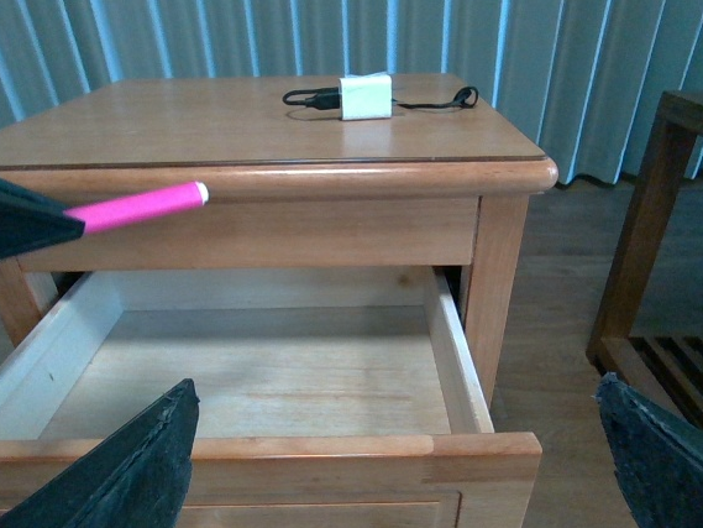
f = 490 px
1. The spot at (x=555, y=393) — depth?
That's 83.9 cm.
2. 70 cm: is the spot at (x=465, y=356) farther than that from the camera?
no
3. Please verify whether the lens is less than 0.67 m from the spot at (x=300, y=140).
yes
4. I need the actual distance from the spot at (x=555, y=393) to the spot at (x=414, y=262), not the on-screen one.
About 57.5 cm.
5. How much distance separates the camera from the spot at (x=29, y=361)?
38.2 cm or so.
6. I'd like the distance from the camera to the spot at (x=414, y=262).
40.3 cm from the camera.
